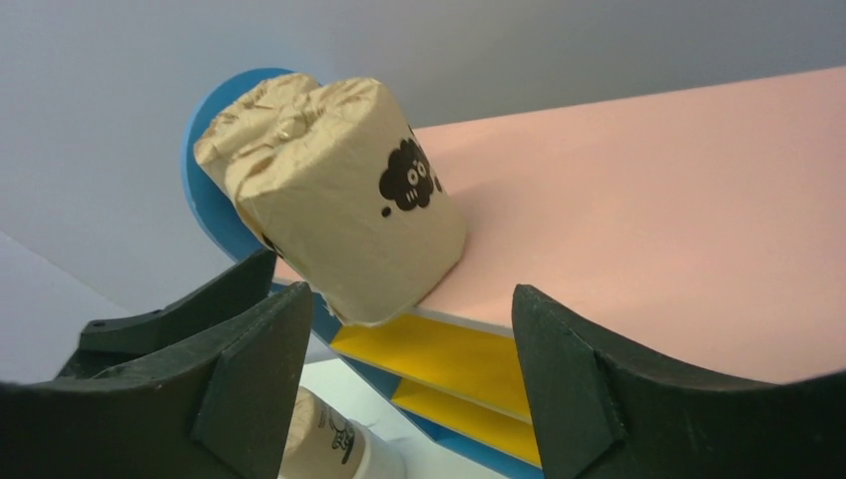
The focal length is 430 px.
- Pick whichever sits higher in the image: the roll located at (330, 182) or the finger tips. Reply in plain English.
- In the image, the roll located at (330, 182) appears higher than the finger tips.
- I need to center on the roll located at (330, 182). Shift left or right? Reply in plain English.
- From what I can see, left.
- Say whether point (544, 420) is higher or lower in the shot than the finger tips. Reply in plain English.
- Point (544, 420) is lower in the shot.
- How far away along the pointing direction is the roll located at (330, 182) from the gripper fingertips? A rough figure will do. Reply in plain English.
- 8 cm in the pointing direction.
